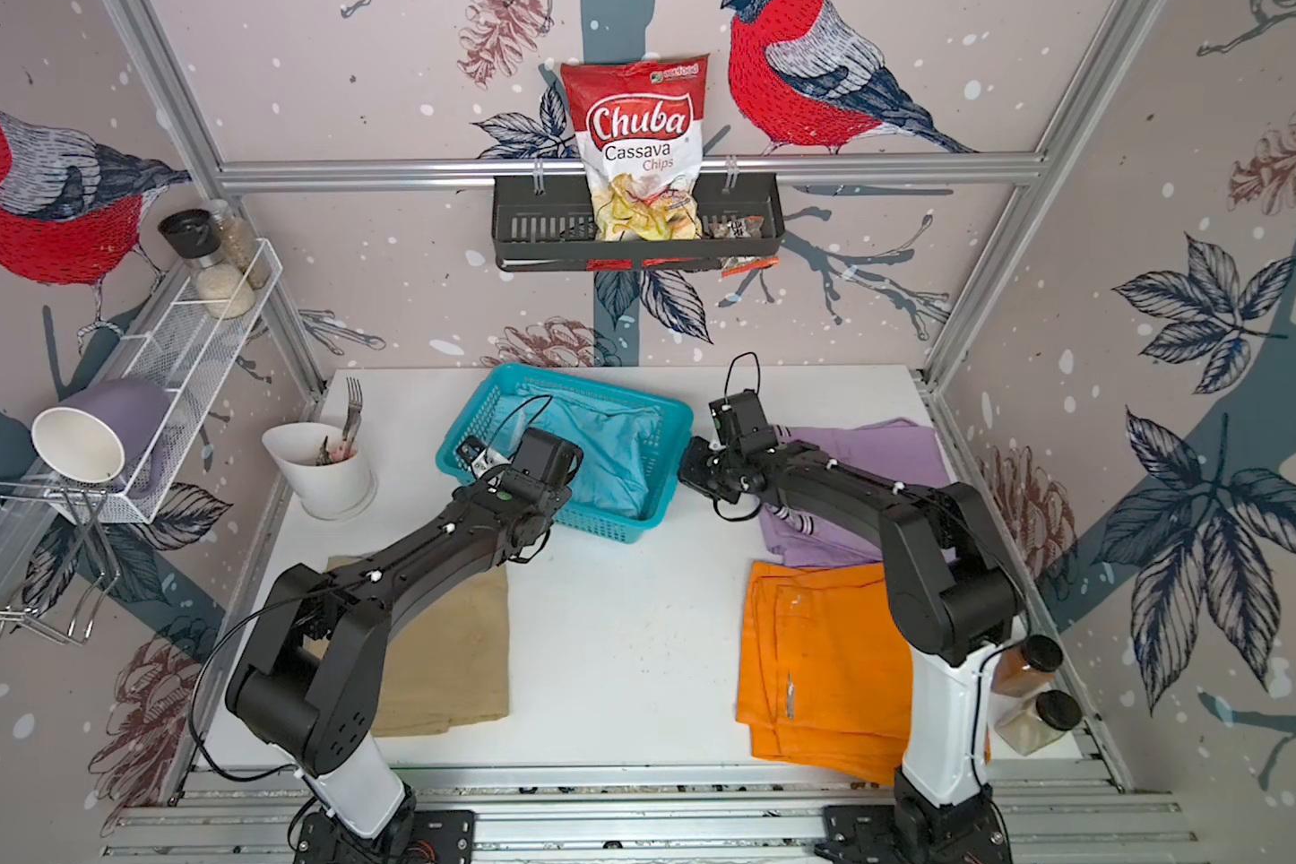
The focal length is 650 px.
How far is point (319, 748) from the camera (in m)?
0.449
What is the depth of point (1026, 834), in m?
0.764
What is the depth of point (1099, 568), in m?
0.884
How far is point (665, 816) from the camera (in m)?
0.783
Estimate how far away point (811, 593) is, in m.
0.917
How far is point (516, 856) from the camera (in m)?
0.747
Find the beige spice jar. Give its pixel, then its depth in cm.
(1044, 721), 75.0 cm
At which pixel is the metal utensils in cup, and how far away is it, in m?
(344, 448), 1.020 m
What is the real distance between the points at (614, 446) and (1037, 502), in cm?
65.7
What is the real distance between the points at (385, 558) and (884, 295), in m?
1.015
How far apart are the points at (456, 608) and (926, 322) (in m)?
0.978
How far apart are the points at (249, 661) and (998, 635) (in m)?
0.605
